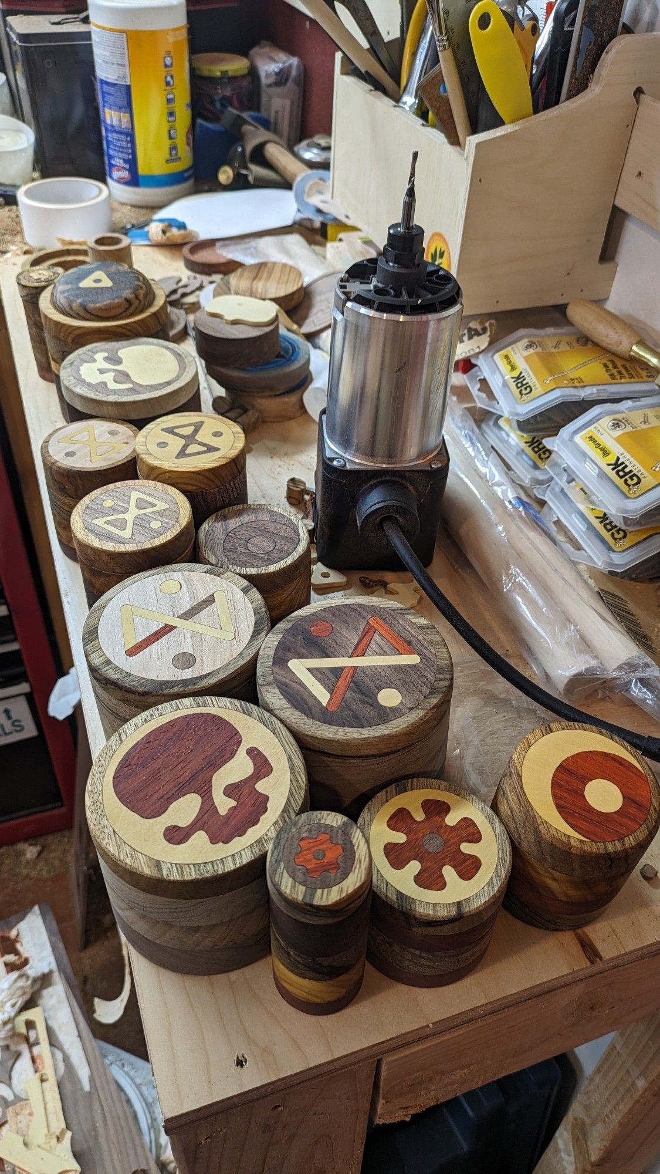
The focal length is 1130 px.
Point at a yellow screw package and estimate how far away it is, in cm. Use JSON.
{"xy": [553, 379], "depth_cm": 70.9}
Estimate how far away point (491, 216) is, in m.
0.702
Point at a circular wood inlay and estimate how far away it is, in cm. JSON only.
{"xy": [196, 785], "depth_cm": 45.9}
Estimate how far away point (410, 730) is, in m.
0.476
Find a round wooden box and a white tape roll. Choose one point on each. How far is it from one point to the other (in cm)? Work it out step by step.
Round wooden box: pixel (194, 829), depth: about 44.4 cm
White tape roll: pixel (64, 210), depth: about 100.6 cm
Offset across the image: about 46.7 cm
Depth offset = 100.6 - 44.4 = 56.2 cm
Distance = sqrt(offset across the image^2 + depth offset^2) = sqrt(46.7^2 + 56.2^2) = 73.1 cm
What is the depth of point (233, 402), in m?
0.786
